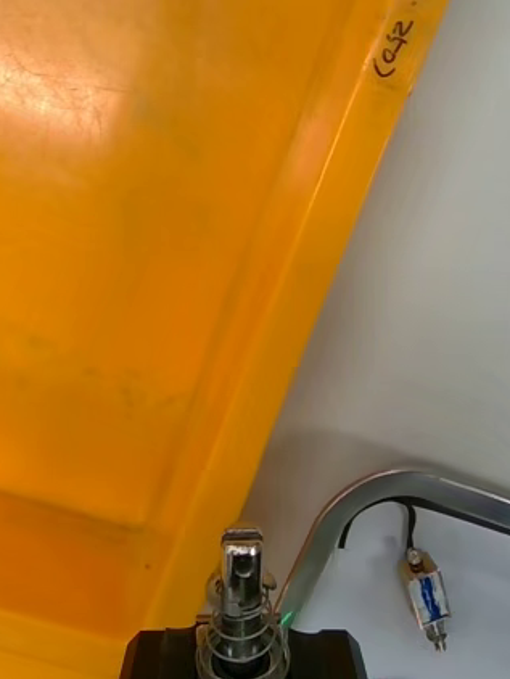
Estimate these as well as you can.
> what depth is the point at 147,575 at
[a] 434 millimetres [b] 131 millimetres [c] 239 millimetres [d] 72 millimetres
c
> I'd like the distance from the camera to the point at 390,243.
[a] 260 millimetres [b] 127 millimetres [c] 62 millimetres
a
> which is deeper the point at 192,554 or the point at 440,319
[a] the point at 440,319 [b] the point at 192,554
a
